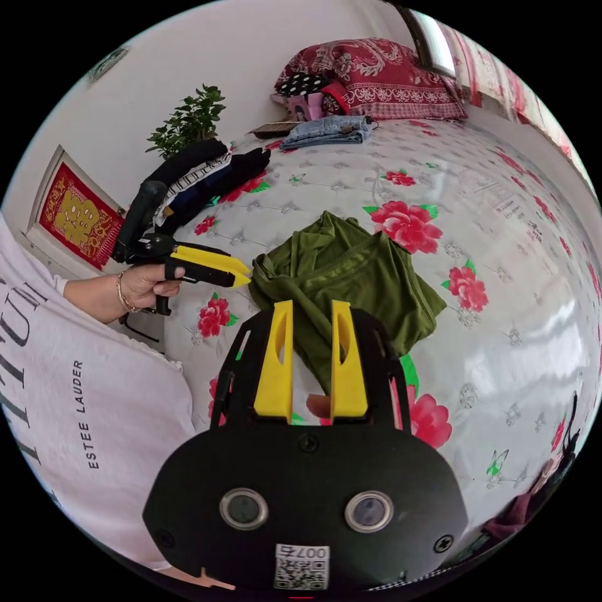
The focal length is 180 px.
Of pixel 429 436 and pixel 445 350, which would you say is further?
pixel 445 350

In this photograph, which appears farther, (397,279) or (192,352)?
(192,352)

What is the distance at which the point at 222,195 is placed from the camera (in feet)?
2.23

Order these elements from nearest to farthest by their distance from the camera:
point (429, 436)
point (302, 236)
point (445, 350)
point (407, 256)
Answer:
point (429, 436) < point (445, 350) < point (407, 256) < point (302, 236)

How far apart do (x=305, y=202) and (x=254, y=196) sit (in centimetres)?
23.9

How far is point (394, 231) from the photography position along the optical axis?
37.3cm

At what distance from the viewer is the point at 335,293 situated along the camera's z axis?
0.32 meters

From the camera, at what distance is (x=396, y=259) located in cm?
30.5

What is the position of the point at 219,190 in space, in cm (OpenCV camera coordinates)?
(-35.7, -52.1, 64.8)

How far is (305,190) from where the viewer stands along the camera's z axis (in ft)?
1.72

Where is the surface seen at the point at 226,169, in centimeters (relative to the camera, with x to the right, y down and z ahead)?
(-31.1, -58.2, 57.9)

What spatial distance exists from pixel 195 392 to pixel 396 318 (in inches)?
18.06

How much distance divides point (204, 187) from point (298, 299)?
699 mm

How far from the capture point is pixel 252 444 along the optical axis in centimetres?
4.4

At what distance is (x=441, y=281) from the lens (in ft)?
0.97

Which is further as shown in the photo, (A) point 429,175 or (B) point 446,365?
(A) point 429,175

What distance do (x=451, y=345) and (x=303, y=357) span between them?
0.28 m

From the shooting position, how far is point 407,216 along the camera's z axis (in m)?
0.38

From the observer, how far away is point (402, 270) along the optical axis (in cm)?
29.0

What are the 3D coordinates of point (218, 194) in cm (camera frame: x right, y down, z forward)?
(-36.9, -51.2, 66.4)

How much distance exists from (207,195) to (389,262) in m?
0.79

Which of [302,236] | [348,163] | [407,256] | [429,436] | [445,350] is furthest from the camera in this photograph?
[348,163]

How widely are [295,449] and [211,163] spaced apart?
2.841ft
